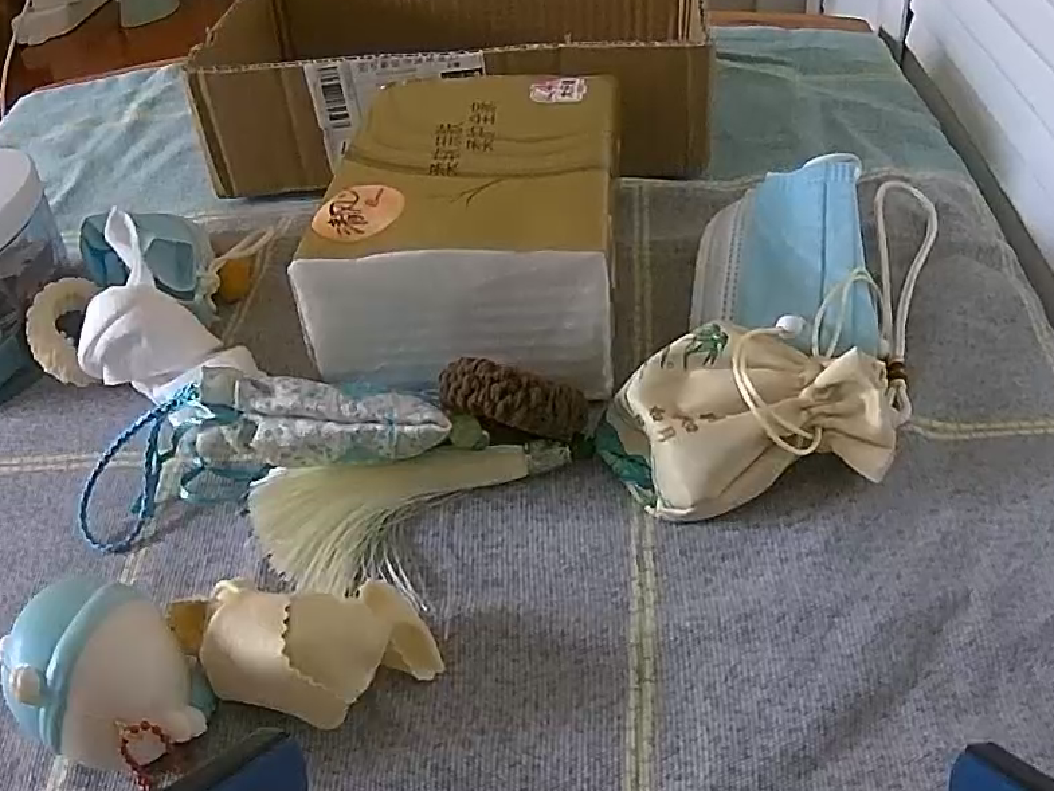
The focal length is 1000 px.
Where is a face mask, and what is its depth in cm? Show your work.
Location: (782, 250)
Opposite edges: (697, 259), (863, 254)
Size in pixels = sqrt((863 - 697)**2 + (259 - 254)**2) = 166 px
True size ~ 5.4 cm
Distance = focal length * true size / size in pixels = 1000 * 5.4 / 166 = 32.5 cm
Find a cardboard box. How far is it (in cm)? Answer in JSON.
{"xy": [289, 69], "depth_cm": 36.2}
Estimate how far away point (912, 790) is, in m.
0.219
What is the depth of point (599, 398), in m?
0.313
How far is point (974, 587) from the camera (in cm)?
25.9
